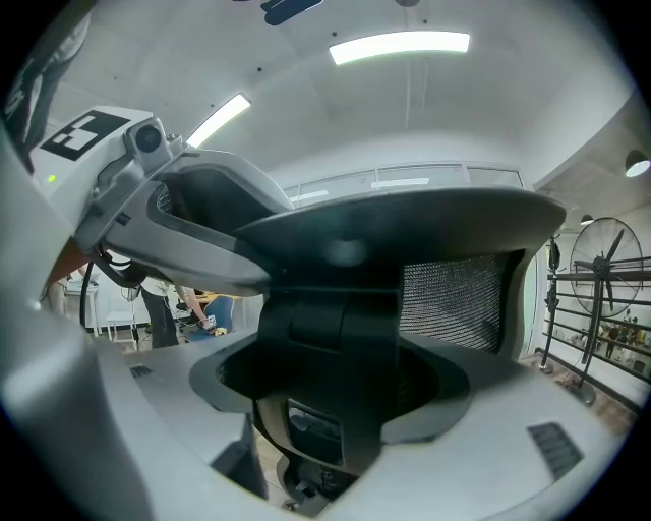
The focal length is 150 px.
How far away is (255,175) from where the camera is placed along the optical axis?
0.09 m

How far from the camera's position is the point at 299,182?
2089 millimetres

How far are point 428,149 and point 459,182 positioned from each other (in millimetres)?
562

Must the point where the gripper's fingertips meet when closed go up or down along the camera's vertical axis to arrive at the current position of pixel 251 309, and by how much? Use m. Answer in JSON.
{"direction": "down", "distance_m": 0.821}

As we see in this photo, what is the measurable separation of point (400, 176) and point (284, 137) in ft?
6.68

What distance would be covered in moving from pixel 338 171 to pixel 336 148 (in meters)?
0.41

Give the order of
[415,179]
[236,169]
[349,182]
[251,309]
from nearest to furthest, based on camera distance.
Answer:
[236,169] < [415,179] < [349,182] < [251,309]

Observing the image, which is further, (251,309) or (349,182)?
(251,309)

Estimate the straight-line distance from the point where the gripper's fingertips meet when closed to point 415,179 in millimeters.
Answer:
2005

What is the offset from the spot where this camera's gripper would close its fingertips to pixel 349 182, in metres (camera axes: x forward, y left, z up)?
(1.721, -0.298, 0.969)

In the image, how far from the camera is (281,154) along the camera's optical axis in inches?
88.96

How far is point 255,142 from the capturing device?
8.106 ft

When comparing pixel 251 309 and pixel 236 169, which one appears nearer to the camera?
pixel 236 169

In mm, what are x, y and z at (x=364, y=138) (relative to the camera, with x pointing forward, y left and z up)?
(1781, -523, 1586)

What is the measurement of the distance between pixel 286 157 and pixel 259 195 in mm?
2699

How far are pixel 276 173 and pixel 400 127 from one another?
195.8 cm

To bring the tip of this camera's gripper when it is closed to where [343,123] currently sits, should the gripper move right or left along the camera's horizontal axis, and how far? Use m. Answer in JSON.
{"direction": "right", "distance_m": 0.262}

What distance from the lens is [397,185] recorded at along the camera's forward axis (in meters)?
1.62

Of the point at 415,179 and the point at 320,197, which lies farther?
the point at 320,197

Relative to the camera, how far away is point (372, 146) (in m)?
1.74

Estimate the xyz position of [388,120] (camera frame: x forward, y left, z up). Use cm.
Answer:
(165.6, -85.9, 187.4)

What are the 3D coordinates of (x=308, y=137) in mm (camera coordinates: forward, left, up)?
(2085, 275, 1852)

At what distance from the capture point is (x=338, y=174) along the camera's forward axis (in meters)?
1.87

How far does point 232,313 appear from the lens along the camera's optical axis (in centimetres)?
139.7

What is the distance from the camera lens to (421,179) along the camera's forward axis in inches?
59.76

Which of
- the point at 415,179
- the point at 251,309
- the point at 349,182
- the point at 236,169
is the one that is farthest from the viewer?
the point at 251,309

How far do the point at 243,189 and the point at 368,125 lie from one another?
252.6cm
